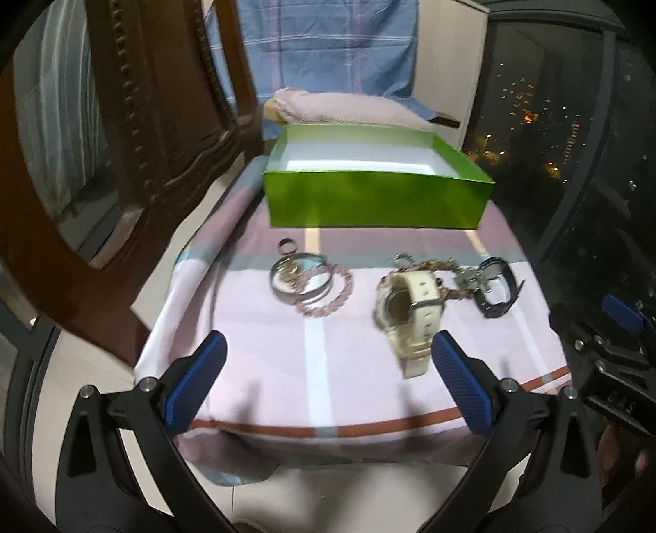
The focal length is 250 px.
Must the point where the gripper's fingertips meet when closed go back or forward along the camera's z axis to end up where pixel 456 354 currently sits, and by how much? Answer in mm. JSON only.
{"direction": "back", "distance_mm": 43}

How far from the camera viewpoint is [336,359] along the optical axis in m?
0.179

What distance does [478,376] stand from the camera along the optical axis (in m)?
0.071

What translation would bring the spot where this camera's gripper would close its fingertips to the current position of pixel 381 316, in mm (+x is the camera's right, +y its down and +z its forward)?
(42, 8, 59)

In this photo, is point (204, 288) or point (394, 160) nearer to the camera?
point (204, 288)

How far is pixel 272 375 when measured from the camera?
167 mm

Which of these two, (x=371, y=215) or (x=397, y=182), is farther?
(x=371, y=215)

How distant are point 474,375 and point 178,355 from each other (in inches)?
7.48

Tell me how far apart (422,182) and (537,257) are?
0.734m

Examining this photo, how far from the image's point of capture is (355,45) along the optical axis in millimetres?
767

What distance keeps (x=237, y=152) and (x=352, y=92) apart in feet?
2.834

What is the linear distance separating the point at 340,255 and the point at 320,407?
153 millimetres

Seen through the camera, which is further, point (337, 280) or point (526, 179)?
point (526, 179)

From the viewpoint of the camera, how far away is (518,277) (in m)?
0.238

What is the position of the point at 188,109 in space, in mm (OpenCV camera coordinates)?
(-139, -151, 191)

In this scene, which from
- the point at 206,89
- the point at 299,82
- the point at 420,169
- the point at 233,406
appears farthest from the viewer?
the point at 299,82

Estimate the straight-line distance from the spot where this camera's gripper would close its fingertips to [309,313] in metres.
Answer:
0.080

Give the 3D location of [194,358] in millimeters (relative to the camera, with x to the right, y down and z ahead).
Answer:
(-52, 38, 83)

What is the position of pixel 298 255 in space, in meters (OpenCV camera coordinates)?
(-0.029, -0.005, 0.254)

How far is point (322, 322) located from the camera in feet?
0.665

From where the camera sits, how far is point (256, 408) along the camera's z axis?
148mm

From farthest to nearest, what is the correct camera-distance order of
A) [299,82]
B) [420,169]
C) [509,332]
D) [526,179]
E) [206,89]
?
[299,82], [526,179], [420,169], [206,89], [509,332]

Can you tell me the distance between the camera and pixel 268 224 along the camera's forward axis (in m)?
0.295

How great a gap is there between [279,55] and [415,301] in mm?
1096

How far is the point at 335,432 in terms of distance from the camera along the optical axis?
139mm

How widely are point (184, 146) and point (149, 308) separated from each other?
0.150 meters

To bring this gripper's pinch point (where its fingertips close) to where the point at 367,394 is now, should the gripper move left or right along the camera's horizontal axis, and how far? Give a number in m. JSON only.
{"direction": "right", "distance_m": 0.028}
